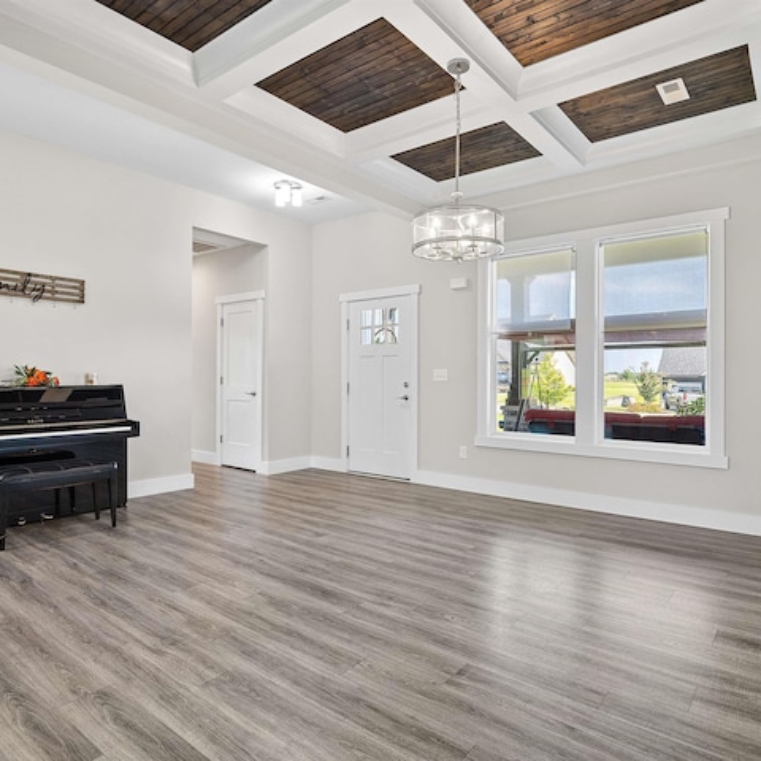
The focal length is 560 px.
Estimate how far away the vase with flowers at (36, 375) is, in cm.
443.8
